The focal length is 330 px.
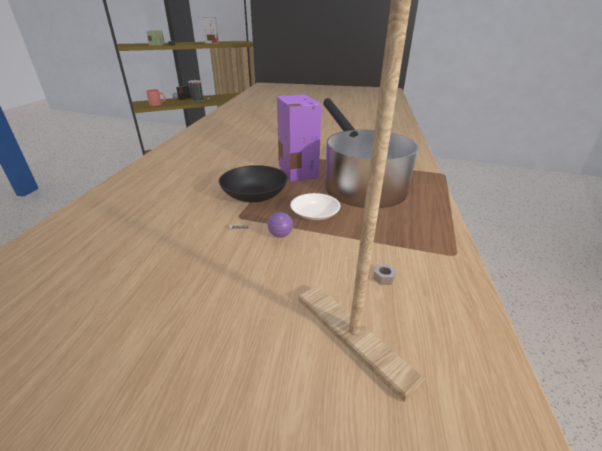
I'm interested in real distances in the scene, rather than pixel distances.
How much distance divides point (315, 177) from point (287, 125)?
127 millimetres

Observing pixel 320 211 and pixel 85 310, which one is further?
pixel 320 211

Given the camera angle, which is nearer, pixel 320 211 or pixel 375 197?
pixel 375 197

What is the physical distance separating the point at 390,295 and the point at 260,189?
1.145 feet

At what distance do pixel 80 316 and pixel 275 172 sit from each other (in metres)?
0.410

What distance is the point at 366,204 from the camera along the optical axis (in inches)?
10.66

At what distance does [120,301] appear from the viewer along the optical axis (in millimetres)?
408

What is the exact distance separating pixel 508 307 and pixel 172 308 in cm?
153.3

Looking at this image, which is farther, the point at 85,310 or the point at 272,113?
the point at 272,113

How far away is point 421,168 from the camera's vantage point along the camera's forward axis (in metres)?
0.765

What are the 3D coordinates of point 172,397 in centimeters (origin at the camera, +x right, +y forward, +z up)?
(-11.9, 30.8, -16.0)

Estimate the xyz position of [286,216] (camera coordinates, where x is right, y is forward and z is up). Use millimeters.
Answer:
(-23, 510, 14)

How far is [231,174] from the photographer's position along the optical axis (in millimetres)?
661

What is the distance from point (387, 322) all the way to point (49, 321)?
390 mm

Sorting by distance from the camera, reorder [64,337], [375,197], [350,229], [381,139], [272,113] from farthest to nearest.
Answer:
[272,113] → [350,229] → [64,337] → [375,197] → [381,139]

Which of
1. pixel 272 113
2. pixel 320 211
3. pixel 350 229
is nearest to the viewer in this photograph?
pixel 350 229

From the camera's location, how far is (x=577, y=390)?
3.755 feet

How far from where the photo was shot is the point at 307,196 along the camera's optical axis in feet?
2.010

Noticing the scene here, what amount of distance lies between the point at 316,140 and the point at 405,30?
0.469 m

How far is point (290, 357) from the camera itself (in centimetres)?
34.4

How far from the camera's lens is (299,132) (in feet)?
2.128

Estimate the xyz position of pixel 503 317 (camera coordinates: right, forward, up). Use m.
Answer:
(0.239, 0.392, -0.109)

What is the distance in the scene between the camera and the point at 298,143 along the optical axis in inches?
26.00
